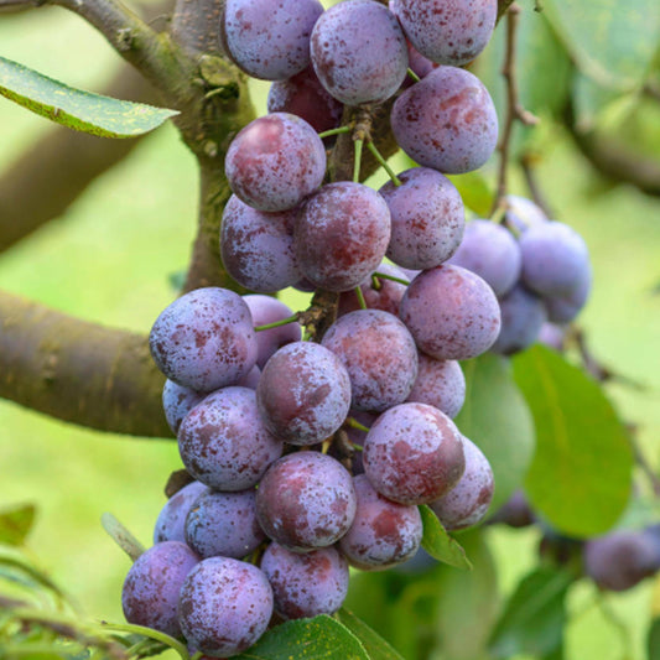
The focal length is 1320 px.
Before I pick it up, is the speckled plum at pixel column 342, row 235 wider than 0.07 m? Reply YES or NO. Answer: NO
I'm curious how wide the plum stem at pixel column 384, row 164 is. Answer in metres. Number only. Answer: 0.002
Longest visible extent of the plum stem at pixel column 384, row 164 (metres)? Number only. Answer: 0.016
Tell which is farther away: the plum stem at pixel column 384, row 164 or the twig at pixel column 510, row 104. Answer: twig
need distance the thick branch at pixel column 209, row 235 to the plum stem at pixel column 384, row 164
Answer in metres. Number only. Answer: 0.111
